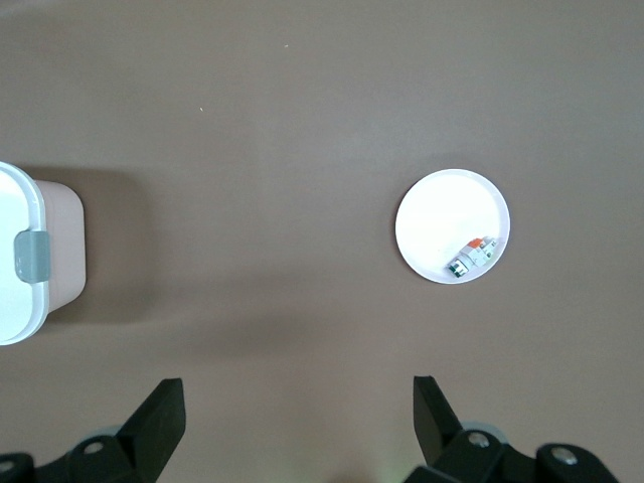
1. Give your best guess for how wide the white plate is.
My estimate is 18.5 cm.
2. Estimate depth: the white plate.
Approximately 63.1 cm.
